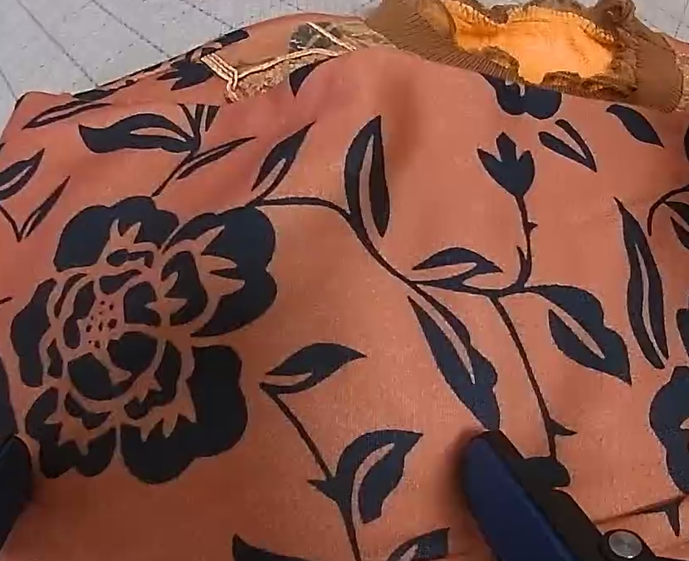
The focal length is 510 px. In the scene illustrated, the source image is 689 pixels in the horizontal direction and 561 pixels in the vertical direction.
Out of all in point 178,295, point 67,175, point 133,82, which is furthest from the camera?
point 133,82

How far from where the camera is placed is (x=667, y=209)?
0.435ft

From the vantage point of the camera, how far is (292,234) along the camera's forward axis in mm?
125

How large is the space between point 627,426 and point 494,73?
0.14 meters

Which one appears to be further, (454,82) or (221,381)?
(454,82)

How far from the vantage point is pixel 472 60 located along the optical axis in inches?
7.59

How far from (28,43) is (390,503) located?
11.68 inches

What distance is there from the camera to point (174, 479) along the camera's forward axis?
103 millimetres

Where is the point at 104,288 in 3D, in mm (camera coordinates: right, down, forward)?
(-62, 2, 122)

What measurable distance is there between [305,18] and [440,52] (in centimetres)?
5.7

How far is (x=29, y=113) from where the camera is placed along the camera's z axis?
16.2 centimetres

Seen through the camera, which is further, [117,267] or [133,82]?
[133,82]

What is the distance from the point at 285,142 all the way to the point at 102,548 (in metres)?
0.12

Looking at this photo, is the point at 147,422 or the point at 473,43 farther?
the point at 473,43

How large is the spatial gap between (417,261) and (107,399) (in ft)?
0.27

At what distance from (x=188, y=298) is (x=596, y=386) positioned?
103 millimetres

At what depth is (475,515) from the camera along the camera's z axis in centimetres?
10.1

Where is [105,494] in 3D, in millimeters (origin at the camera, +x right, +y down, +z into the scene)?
(-53, 50, 101)

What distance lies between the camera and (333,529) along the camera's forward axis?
0.10 metres

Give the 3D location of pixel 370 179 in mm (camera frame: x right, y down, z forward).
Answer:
(7, -26, 133)

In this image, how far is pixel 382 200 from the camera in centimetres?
13.1

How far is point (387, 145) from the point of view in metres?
0.14

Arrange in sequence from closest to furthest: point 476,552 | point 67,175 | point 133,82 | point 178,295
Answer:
1. point 476,552
2. point 178,295
3. point 67,175
4. point 133,82
